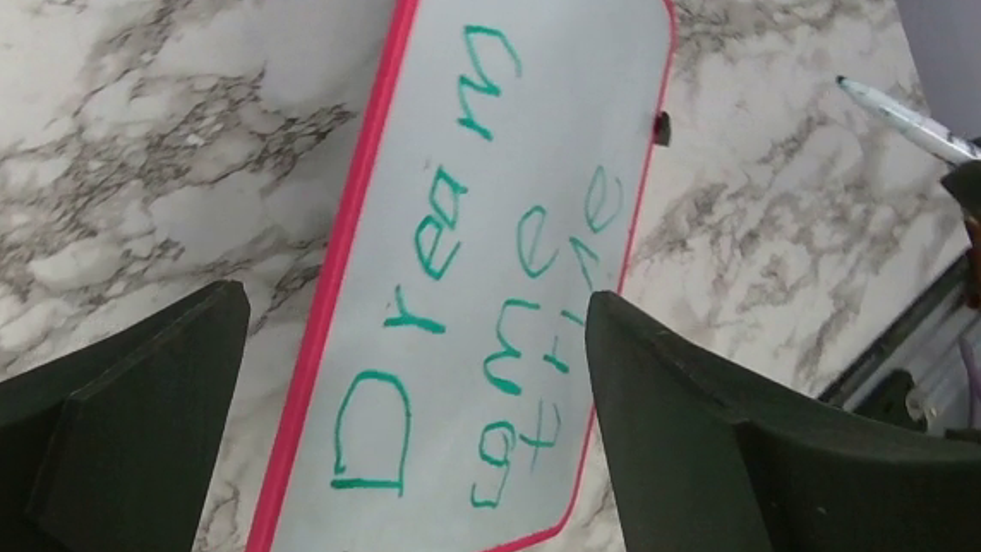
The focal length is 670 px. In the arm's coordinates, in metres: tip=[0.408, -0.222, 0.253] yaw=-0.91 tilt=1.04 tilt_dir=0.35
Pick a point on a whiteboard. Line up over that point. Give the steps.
Whiteboard: pixel (426, 462)
Going straight down, the gripper lands at: (319, 299)
Gap right in the picture ≈ 0.058 m
Gap up in the picture ≈ -0.067 m
Picture right, in the arm's axes = (cos(yaw), sin(yaw)) = (cos(-0.91), sin(-0.91)) = (0.614, -0.790)
Picture up, in the arm's axes = (-sin(yaw), cos(yaw)) = (0.790, 0.614)
Move = gap right × picture right + gap up × picture up = 0.058 × (0.614, -0.790) + (-0.067) × (0.790, 0.614) = (-0.017, -0.087) m
New position = tip + move = (0.408, -0.222) + (-0.017, -0.087) = (0.391, -0.309) m
Length of the move = √((-0.017)² + (-0.087)²) = 0.089 m
Already lined up (within 0.02 m)? 0.089 ≥ 0.02, so no
